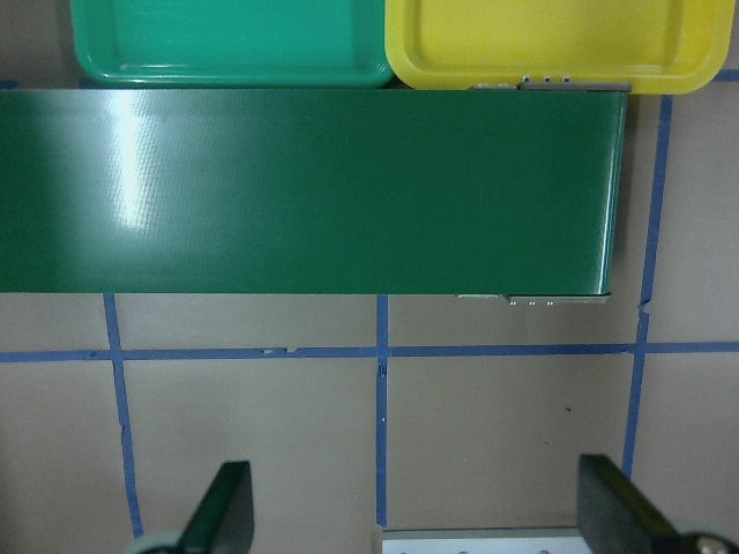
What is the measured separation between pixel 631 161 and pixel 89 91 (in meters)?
0.427

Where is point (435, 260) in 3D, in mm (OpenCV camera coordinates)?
(48, -13, 400)

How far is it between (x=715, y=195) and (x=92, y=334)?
566mm

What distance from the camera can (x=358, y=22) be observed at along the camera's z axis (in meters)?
0.429

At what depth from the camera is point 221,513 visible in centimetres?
11.8

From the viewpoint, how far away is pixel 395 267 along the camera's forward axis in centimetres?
40.2

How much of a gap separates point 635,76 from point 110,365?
1.681ft

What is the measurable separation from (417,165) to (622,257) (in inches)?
8.58

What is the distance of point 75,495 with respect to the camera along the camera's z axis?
0.531 m

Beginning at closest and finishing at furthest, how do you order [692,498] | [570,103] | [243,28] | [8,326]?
1. [570,103]
2. [243,28]
3. [8,326]
4. [692,498]

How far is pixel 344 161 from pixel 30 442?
1.367 ft

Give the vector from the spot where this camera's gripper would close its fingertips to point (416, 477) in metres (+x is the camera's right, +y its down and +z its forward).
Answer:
(0.032, 0.138, 0.365)

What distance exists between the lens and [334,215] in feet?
1.293

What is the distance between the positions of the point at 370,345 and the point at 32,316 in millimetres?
309

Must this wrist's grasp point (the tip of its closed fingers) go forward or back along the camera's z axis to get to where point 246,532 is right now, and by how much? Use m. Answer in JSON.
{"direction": "back", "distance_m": 0.022}

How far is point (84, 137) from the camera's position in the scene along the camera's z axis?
38.3 cm

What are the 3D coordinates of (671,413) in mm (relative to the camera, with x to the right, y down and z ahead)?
(285, 130, 509)

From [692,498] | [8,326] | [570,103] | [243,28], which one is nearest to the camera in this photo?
[570,103]

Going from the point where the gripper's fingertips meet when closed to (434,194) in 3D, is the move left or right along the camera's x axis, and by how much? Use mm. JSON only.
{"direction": "right", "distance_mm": 34}

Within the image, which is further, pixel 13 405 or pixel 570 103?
pixel 13 405

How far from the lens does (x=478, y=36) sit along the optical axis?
0.432 meters

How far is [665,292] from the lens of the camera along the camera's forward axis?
0.482 meters

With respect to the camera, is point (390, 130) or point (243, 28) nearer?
point (390, 130)

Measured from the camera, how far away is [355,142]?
383 mm

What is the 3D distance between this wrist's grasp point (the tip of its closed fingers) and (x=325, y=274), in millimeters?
254

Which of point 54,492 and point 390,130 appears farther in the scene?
point 54,492

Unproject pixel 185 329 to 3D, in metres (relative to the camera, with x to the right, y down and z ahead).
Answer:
(-0.170, 0.048, 0.491)
